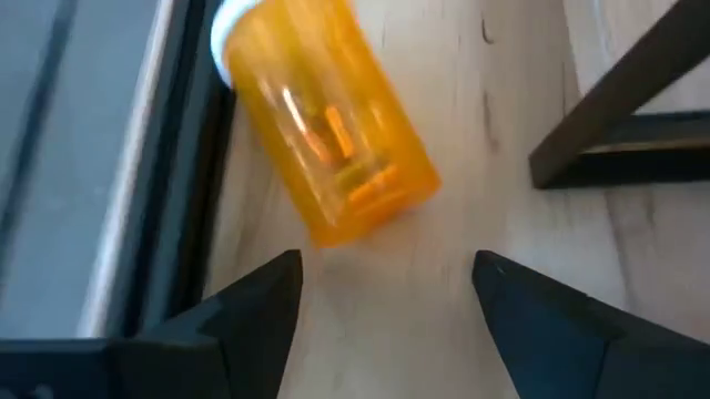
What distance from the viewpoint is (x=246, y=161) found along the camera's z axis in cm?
12.6

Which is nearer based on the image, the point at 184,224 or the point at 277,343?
the point at 277,343

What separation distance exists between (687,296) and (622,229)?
0.94 inches

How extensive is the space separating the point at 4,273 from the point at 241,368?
122 mm

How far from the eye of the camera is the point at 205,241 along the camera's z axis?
120mm

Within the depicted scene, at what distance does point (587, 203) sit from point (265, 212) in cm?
10.3

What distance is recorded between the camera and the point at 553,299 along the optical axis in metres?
0.073

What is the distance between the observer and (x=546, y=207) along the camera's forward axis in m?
0.111

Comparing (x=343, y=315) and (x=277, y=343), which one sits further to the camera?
(x=343, y=315)

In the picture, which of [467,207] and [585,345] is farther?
[467,207]

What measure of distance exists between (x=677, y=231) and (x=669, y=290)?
1.8 centimetres

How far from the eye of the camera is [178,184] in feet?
0.372

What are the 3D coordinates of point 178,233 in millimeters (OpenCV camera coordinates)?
(-56, 10, 111)

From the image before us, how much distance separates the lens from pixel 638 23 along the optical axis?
11.5cm

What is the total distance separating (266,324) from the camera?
0.075m

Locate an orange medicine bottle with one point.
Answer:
(322,122)

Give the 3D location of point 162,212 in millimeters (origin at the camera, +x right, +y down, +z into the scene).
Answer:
(-61, 3, 112)

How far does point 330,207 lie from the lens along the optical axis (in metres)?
0.099
